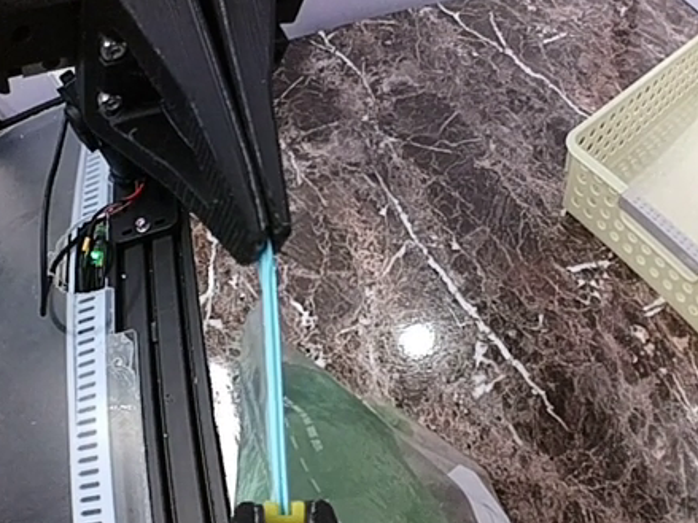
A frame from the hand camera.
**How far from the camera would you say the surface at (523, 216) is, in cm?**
approximately 45.3 cm

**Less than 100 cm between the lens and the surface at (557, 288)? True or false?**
true

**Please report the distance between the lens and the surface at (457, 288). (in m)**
approximately 0.425 m

